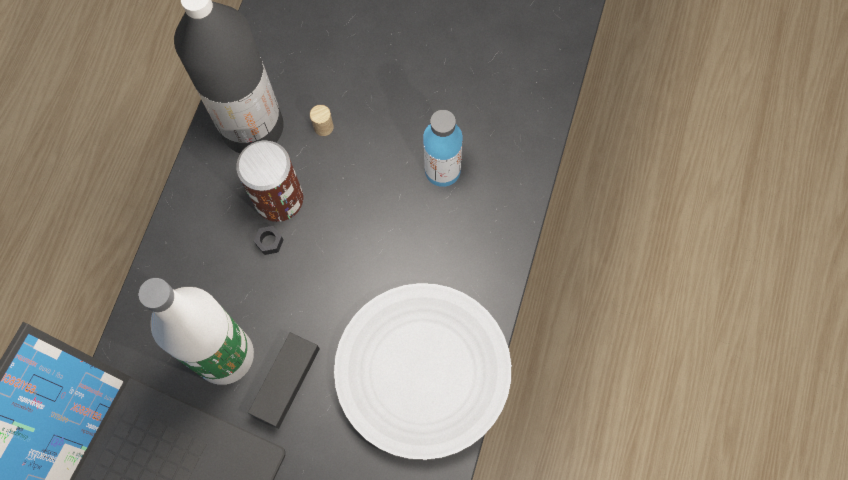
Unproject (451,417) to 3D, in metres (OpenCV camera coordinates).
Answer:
(0.034, 0.219, 1.134)

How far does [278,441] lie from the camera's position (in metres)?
1.134

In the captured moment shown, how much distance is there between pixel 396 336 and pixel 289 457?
19.8 cm

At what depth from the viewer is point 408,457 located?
1.104 m

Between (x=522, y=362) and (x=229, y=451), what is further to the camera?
(x=522, y=362)

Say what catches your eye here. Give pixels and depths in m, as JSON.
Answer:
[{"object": "plate", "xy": [422, 371], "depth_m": 1.155}, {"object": "bottle", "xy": [197, 331], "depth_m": 0.964}]

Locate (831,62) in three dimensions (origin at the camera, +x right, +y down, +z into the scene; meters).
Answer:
(0.931, -0.406, 2.103)

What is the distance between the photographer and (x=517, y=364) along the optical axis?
1894 mm

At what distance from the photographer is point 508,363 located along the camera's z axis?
3.734 feet

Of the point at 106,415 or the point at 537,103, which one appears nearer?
the point at 106,415

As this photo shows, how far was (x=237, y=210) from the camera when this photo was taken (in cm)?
123.2

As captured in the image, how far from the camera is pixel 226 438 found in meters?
1.125

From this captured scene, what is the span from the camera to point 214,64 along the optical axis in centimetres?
103.1

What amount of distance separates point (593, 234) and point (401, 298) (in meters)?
0.904

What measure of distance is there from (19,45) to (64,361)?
1.372 meters

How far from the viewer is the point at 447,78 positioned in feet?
4.230

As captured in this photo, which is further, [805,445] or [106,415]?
[805,445]

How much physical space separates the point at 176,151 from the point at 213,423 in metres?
1.062
